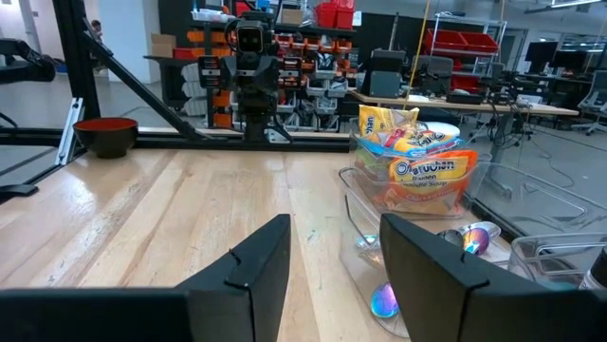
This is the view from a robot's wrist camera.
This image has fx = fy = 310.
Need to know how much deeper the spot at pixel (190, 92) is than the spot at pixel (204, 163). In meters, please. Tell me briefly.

2.005 metres more distance.

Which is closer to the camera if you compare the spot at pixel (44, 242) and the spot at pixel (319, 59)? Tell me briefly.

The spot at pixel (44, 242) is the nearer one.

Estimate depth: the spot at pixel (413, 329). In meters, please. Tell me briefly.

It's roughly 0.081 metres from the lens.

